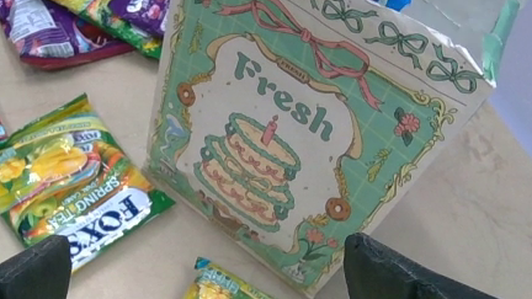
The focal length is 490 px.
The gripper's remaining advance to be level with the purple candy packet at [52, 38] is 36.9 cm.
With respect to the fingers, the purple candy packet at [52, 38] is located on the left.
